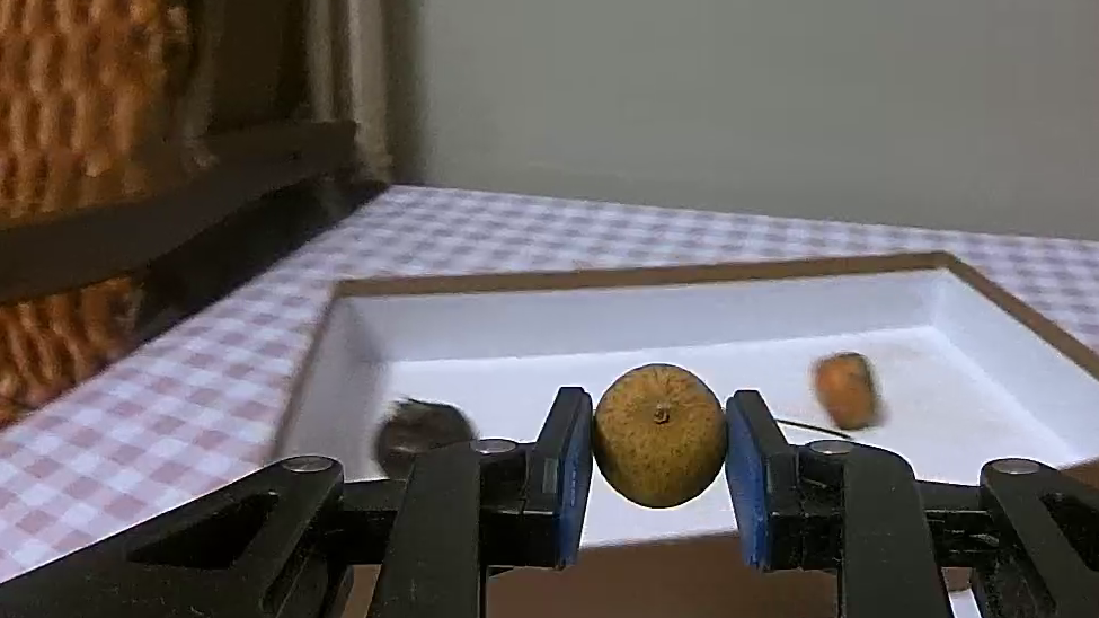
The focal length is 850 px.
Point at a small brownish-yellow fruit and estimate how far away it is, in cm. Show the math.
Position in the image: (657, 423)
Endpoints: (659, 364), (659, 506)
Size in the image = 506 − 364 = 142 px
Actual size ≈ 2.4 cm
Distance from the camera = focal length × actual size / size in the image = 850 × 2.4 / 142 = 14.4 cm
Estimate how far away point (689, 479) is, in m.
0.134
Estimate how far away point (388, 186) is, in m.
0.751
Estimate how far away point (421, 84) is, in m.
0.763
